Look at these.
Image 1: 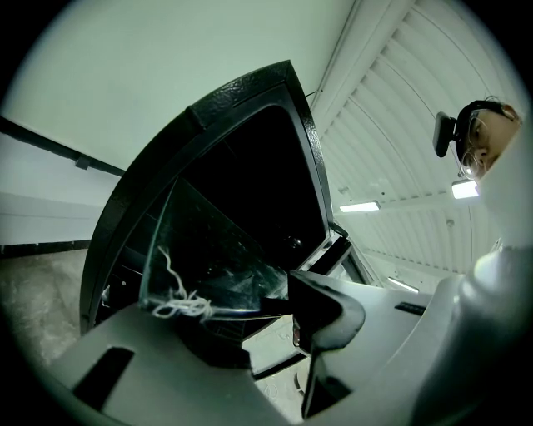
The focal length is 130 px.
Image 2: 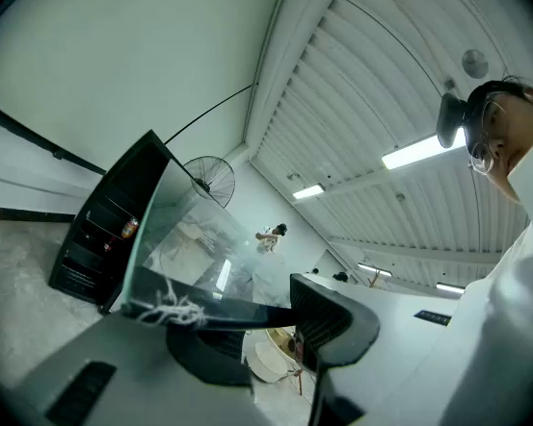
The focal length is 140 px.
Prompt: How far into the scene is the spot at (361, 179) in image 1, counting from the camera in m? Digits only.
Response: 2.083

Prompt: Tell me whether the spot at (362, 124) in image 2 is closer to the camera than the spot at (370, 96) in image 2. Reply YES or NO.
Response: NO

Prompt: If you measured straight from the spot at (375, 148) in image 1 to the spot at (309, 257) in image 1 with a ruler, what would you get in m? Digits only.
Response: 2.176

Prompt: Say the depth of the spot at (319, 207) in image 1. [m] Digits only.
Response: 0.213

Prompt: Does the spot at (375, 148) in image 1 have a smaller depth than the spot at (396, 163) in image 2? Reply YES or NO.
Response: NO

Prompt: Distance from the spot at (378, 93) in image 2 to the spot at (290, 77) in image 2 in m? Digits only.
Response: 1.146

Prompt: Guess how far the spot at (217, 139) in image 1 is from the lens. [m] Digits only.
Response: 0.087

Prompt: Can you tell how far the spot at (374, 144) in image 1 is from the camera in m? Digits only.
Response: 1.395

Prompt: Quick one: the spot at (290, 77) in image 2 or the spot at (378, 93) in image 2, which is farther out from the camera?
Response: spot at (290, 77) in image 2

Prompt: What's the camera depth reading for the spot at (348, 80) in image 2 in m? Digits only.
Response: 1.081

